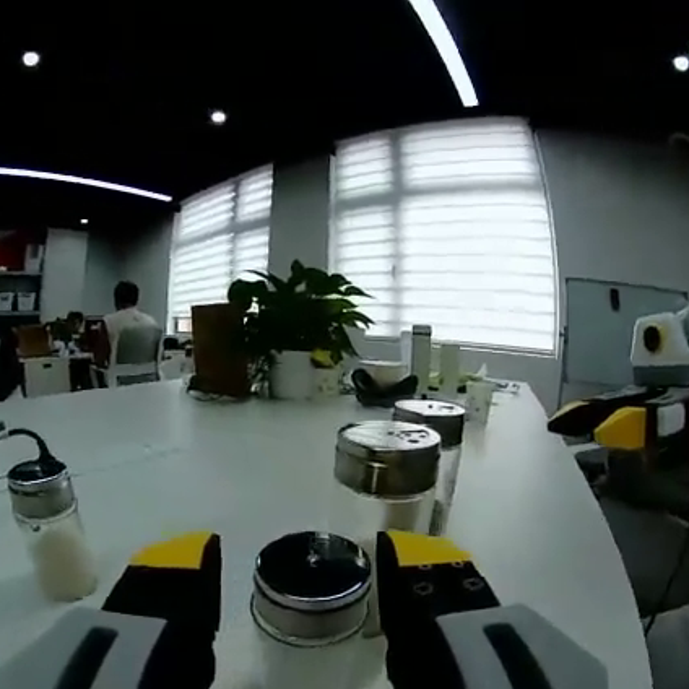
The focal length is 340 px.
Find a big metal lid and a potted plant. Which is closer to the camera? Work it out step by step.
Big metal lid: at (444, 416), depth ≈ 20.9 cm
Potted plant: at (303, 314), depth ≈ 85.4 cm
Depths: 20.9 < 85.4
Closer to the camera: big metal lid
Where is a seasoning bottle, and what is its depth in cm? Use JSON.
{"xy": [311, 574], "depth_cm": 10.3}
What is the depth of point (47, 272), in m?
3.59
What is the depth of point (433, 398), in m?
0.74
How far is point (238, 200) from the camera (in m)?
3.25
